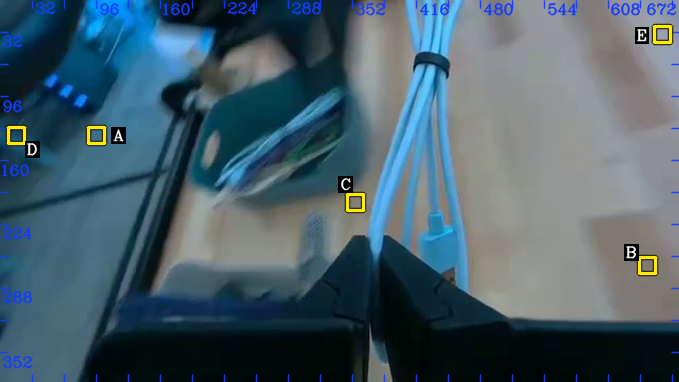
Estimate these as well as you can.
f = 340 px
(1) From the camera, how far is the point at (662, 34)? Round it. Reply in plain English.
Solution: Roughly 33 centimeters from the viewpoint.
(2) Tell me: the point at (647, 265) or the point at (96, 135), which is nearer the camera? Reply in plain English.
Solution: The point at (647, 265) sits closer.
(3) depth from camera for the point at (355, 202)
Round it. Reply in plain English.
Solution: 38 centimeters.
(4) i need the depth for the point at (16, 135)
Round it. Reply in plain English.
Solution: The point at (16, 135) sits about 314 centimeters away.
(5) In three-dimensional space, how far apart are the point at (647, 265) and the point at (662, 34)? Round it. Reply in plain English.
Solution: ~23 centimeters
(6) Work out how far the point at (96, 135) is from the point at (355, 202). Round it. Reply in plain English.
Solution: 330 centimeters or so.
